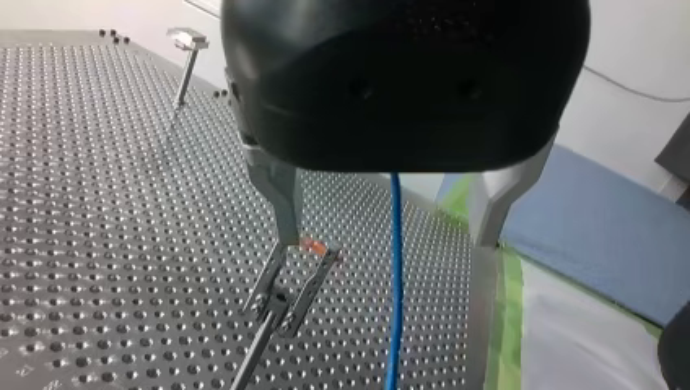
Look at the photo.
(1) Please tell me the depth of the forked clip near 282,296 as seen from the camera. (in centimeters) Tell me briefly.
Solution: Relative to the camera, the forked clip near 282,296 sits at a depth of 27.1 cm.
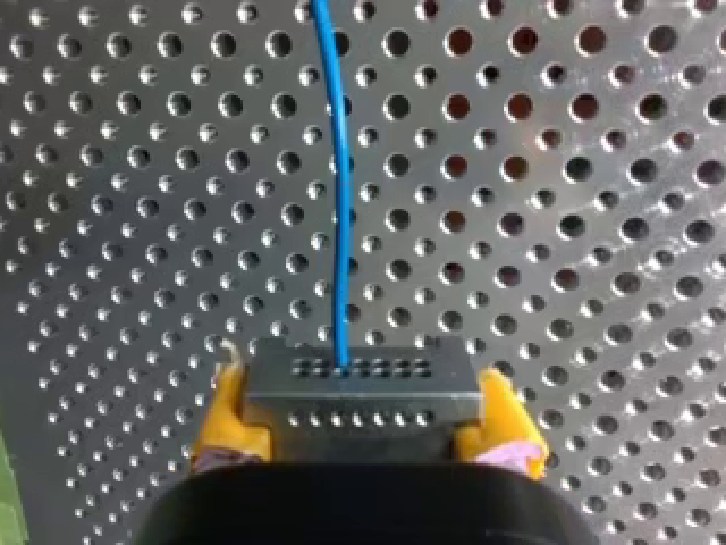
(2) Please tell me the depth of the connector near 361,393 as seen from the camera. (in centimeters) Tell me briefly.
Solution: Relative to the camera, the connector near 361,393 sits at a depth of 12.3 cm.
